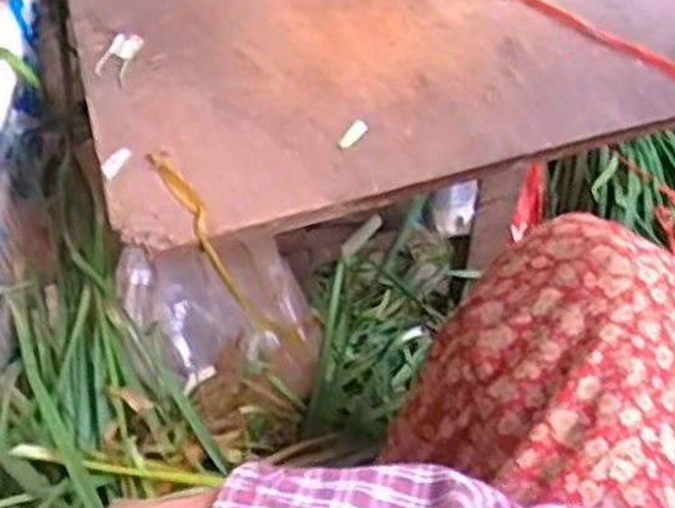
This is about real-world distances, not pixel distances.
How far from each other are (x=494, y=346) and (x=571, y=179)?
0.49 meters

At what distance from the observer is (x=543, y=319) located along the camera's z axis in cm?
41.0

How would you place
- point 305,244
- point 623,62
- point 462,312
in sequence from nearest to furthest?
point 462,312, point 623,62, point 305,244

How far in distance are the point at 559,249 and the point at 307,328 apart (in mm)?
234

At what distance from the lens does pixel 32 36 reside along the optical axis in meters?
0.59

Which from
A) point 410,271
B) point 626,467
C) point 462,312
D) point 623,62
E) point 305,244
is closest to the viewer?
point 626,467

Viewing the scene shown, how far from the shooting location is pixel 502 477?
1.259 ft

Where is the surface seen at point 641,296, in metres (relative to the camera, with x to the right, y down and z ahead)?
(0.143, 0.020, 0.401)

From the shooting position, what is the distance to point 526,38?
0.54m

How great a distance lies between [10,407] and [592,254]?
0.40 metres

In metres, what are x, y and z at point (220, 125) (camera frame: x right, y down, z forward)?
(-0.070, -0.077, 0.509)

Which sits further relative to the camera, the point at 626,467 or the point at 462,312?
the point at 462,312

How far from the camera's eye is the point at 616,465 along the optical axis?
0.37 m

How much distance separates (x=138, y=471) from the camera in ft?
1.78

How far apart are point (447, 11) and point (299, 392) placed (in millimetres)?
276

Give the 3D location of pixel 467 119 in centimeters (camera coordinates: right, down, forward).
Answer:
(7.8, -8.0, 50.6)

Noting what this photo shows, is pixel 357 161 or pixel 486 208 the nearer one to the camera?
pixel 357 161

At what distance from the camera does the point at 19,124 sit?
584mm

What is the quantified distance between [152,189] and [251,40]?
127mm

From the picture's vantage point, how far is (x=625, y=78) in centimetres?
52.7

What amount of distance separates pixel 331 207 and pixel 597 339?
0.538 ft

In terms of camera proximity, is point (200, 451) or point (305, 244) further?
point (305, 244)

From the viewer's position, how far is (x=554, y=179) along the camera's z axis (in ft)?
2.92
